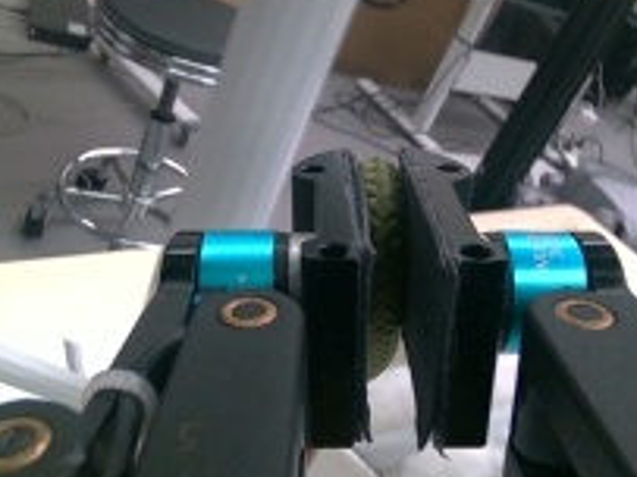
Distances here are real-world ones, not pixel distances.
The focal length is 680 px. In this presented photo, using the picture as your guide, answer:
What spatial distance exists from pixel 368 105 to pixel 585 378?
2.586 metres

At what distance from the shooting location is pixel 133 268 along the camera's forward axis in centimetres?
43.0

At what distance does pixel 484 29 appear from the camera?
2.323 m

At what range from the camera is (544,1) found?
2506 millimetres

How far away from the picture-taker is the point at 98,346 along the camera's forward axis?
363 millimetres

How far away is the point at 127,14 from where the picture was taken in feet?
3.480

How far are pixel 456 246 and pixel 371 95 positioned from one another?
101.59 inches

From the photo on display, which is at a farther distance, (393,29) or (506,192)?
(393,29)

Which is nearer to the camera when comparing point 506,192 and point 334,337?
point 334,337

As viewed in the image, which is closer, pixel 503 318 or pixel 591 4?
pixel 503 318

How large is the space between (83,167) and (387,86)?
164.3 centimetres

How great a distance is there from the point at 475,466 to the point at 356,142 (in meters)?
2.098

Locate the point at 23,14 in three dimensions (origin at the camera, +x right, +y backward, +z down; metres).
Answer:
(-0.939, -2.120, -0.715)

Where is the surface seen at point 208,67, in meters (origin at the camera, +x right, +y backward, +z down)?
(-0.173, -1.062, -0.270)

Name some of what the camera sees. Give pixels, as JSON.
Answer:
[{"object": "olive strap", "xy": [378, 277]}]

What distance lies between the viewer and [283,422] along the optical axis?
6.0cm

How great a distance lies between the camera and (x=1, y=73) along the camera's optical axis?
70.79 inches

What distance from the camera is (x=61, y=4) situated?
215.0 centimetres
